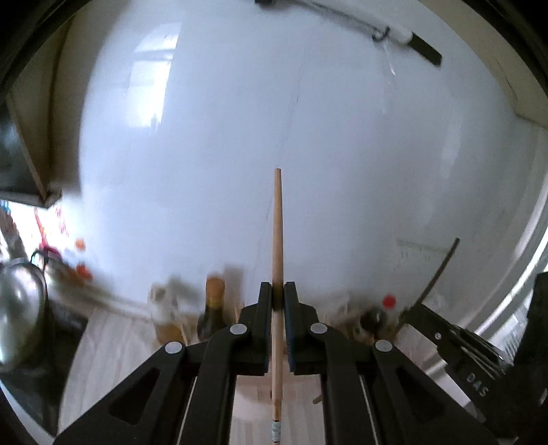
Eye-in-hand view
Is the surface at (129, 329) further away from the camera than the surface at (237, 250)? Write 1 for yes and 0 for no.
1
depth of the surface at (207, 224)
Give it in cm. Tell me briefly.
Looks like 30.1 centimetres.
Does the surface at (122, 373) or the surface at (186, 132) sit farther from the camera? Tell me briefly.
The surface at (122, 373), by depth.
Estimate depth: the surface at (132, 111). Give it in cm. Answer in a sentence.
It's 19.6 centimetres away.
What is the direct line distance between the surface at (129, 329) and the surface at (207, 224), in cm? Answer in a sentence.
That's roughly 36.2 centimetres.
Need depth of the surface at (322, 364) from the camera. Give it in cm. Answer in a sentence.
I'd say 6.6 centimetres.
The surface at (122, 373) is how far from the surface at (132, 111), in cm? Tell me briefly.
Estimated: 49.1 centimetres.
